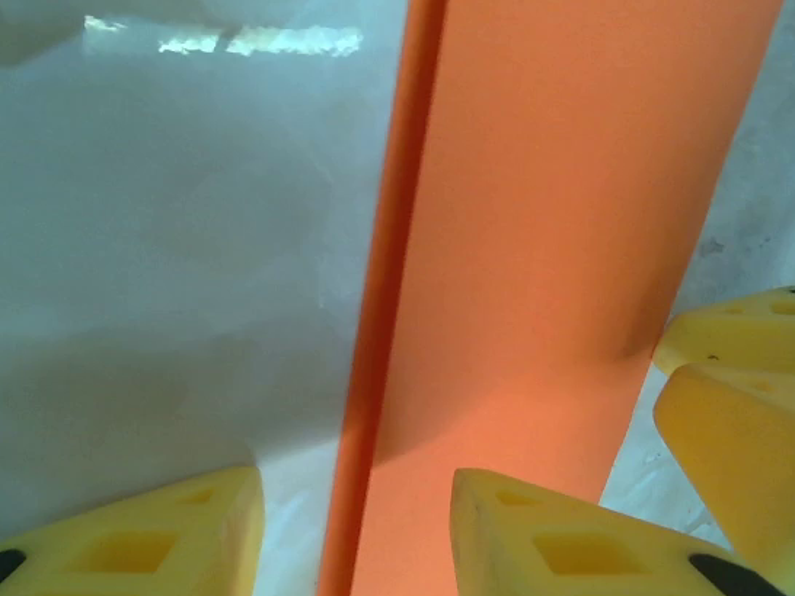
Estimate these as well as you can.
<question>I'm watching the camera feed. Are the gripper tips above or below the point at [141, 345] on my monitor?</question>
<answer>below</answer>
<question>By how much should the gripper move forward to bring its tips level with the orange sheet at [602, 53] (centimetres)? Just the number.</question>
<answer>3.6</answer>
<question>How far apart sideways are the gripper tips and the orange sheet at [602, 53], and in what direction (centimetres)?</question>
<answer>right 4.2</answer>
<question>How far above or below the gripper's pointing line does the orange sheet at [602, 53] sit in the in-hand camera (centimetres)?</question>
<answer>up 6.5</answer>
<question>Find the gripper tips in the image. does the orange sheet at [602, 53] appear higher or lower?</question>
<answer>higher</answer>
